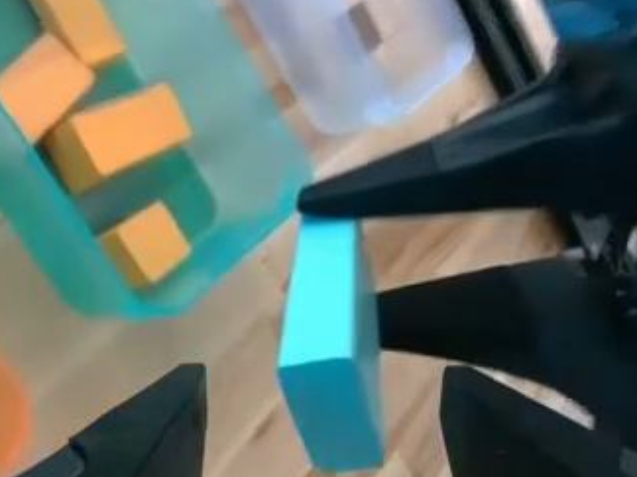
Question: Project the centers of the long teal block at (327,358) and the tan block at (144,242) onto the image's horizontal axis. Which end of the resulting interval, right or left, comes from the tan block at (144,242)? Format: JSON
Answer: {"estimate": "left"}

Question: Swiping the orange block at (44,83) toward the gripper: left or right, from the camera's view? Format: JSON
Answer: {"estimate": "right"}

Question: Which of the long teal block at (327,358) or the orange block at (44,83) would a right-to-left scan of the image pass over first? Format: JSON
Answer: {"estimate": "the long teal block"}

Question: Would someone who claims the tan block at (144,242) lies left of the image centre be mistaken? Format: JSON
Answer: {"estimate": "no"}

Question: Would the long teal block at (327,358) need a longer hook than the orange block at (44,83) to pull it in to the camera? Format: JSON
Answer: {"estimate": "no"}

